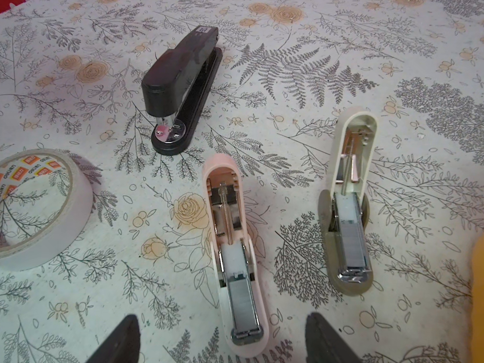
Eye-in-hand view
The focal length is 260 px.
Q: Trimming the picture from its left side, which would disappear sooner: the pink stapler located at [238, 252] or the cream stapler located at [348, 204]?
1) the cream stapler
2) the pink stapler
A: 2
Q: If this photo were rotated 180 degrees, which side of the pink stapler located at [238, 252] would the cream stapler located at [348, 204] be on: left or right?
1) left
2) right
A: 1
